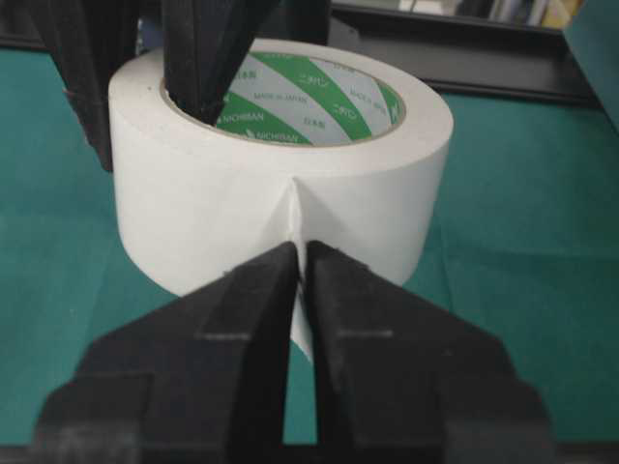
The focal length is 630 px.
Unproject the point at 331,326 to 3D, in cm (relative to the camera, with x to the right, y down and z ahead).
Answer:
(0.4, 1.3, 9.8)

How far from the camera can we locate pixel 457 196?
53.5 centimetres

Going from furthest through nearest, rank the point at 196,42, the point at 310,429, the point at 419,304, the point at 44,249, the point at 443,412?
1. the point at 44,249
2. the point at 310,429
3. the point at 196,42
4. the point at 419,304
5. the point at 443,412

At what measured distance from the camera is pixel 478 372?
7.9 centimetres

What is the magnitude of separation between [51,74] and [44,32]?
0.458 meters

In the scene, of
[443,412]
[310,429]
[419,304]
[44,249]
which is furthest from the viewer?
[44,249]

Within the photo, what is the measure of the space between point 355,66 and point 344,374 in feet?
0.573

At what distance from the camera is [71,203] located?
0.471 meters

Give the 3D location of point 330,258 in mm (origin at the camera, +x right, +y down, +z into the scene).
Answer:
(5, 4, 136)

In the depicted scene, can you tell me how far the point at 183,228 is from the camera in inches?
6.68

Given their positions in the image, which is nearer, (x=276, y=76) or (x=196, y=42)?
(x=196, y=42)

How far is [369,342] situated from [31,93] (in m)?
0.571

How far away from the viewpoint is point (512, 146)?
1.984 feet

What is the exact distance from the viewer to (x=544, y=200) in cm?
54.6

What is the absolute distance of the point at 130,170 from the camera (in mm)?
174

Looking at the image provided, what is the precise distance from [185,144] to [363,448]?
0.359ft

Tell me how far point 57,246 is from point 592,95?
57.8 cm

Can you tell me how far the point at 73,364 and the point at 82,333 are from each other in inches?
0.94

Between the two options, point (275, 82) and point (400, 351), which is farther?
point (275, 82)

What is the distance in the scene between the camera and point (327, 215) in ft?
0.541

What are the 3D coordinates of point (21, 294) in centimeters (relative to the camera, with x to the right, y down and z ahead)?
(-18.2, 3.4, 40.3)

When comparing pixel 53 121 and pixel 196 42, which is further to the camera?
pixel 53 121

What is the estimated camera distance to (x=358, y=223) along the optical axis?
17.1 centimetres
